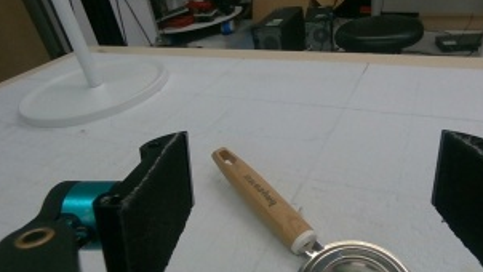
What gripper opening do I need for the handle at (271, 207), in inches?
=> approx. 0.8 in
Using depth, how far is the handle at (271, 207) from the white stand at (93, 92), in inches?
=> approx. 15.1 in
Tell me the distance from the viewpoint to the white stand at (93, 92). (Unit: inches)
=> approx. 19.7 in
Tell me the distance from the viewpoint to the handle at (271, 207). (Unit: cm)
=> approx. 24.4 cm
